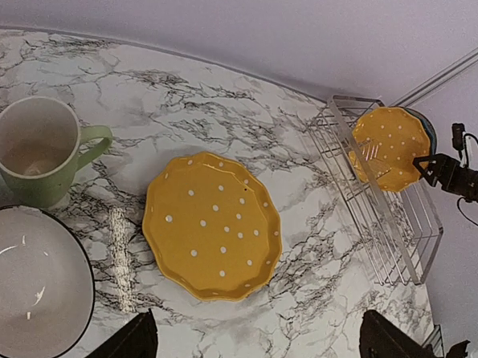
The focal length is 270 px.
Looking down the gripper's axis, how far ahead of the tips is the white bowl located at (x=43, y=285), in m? 0.077 metres in the pointing direction.
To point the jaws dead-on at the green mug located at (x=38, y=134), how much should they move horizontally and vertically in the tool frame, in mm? To line the gripper up with the green mug located at (x=38, y=134) in its own frame, it should move 214 millimetres left and 50 millimetres up.
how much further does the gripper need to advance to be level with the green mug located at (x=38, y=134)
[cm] Approx. 14.4 centimetres.
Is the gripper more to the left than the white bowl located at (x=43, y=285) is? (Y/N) N
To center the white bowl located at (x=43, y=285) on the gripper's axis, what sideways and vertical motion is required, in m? It's 0.206 metres left and 0.080 metres down in the gripper's frame.
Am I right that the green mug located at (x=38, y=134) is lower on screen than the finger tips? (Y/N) N.
